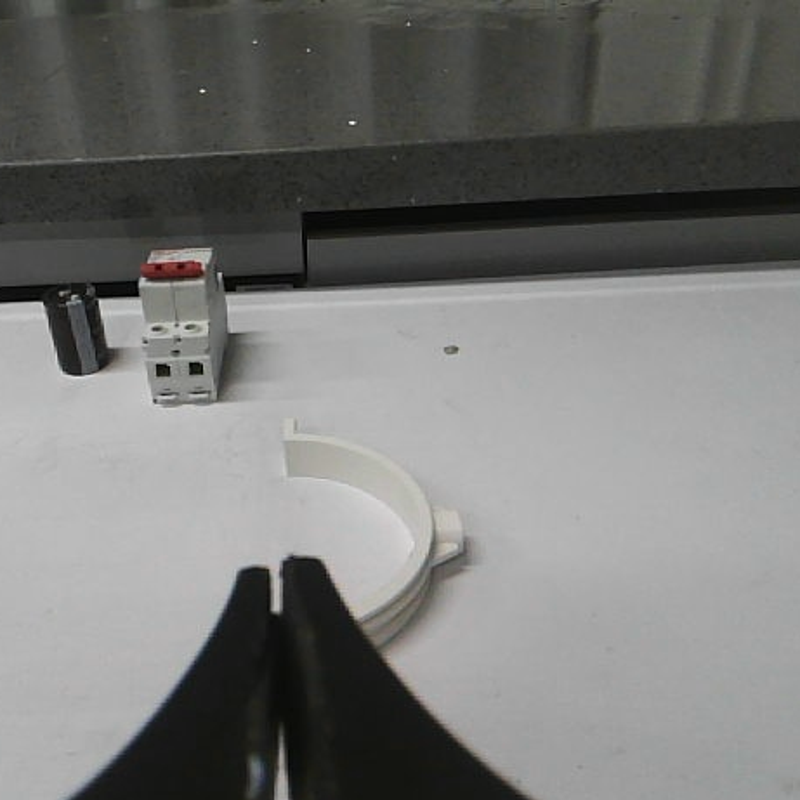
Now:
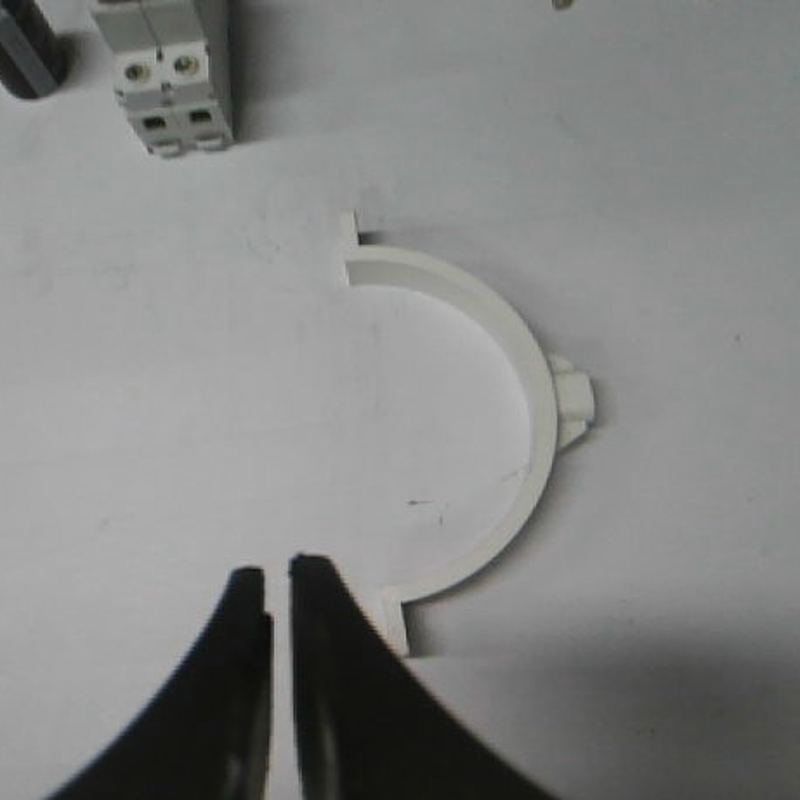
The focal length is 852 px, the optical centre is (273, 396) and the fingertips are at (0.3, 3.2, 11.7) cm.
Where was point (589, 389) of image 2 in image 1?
[459, 520]
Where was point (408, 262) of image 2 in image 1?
[331, 444]
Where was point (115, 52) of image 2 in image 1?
[148, 321]
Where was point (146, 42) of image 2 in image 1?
[169, 317]
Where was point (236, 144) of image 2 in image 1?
[218, 402]
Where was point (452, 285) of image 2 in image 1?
[364, 457]
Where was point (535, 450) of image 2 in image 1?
[412, 556]
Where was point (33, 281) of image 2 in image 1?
[43, 465]
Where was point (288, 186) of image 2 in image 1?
[251, 423]
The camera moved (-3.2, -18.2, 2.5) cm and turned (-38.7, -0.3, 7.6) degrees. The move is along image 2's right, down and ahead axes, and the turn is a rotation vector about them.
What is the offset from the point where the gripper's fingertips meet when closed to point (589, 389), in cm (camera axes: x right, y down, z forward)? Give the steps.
Match in image 1: (459, 520)
Lens distortion: small
Without the rotation = (459, 520) rotated by (38.7, 0.3, -7.6) degrees = (467, -136)
Shift in y = -136 - 389 = -525 px
Pixels from centre = -136 - 396 = -532 px
Depth = (focal length * move down - pixels from centre * move ahead) / shift = (852 * (-18.2) - (-532) * 2.5) / (-525) = (-15506.4 - (-1330)) / (-525) = -14176.4 / (-525) = 27.0 cm
Right of the camera = (x - centre x) * depth / focal length = (589 - 273) * 27.0 / 852 = 10.0 cm
Down from the camera = (y - centre y) * depth / focal length = (389 - 396) * 27.0 / 852 = -0.2 cm
From the fingertips = (right, down, depth) - fingertips = (10.0, -0.2, 27.0) - (0.3, 3.2, 11.7) = (9.7, -3.4, 15.3) cm
Would the fingertips close on that exact spot? no
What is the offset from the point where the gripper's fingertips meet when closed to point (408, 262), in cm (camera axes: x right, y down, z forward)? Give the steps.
Match in image 1: (331, 444)
Lens distortion: small
Without the rotation = (331, 444) rotated by (38.7, 0.3, -7.6) degrees = (311, -221)
Shift in y = -221 - 262 = -483 px
Pixels from centre = -221 - 396 = -617 px
Depth = (focal length * move down - pixels from centre * move ahead) / shift = (852 * (-18.2) - (-617) * 2.5) / (-483) = (-15506.4 - (-1542.5)) / (-483) = -13963.9 / (-483) = 28.9 cm
Right of the camera = (x - centre x) * depth / focal length = (408 - 273) * 28.9 / 852 = 4.6 cm
Down from the camera = (y - centre y) * depth / focal length = (262 - 396) * 28.9 / 852 = -4.5 cm
From the fingertips = (right, down, depth) - fingertips = (4.6, -4.5, 28.9) - (0.3, 3.2, 11.7) = (4.3, -7.7, 17.2) cm
Would the fingertips close on that exact spot? no
